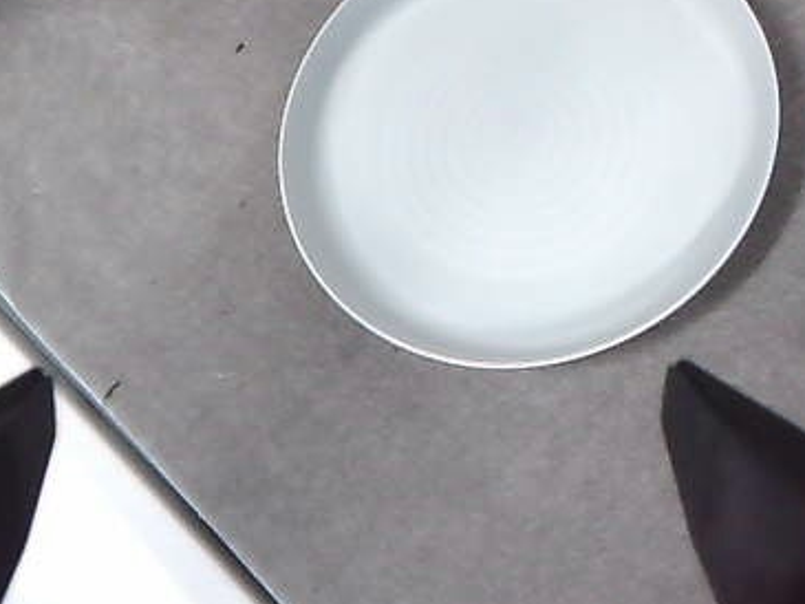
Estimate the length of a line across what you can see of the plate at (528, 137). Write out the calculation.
Actual span ~ 18.7 cm
Edge pixels: (285, 219), (773, 56)
Span in the image = sqrt((773 - 285)**2 + (219 - 56)**2) = 515 px
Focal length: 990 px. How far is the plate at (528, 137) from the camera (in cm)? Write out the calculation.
Depth = focal length * actual span / span in the image = 990 * 18.7 / 515 = 35.9 cm
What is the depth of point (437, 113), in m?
0.397
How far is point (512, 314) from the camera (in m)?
0.354
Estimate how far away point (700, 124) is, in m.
0.356
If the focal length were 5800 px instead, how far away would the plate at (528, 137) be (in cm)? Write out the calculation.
Depth = focal length * actual span / span in the image = 5800 * 18.7 / 515 = 210.6 cm
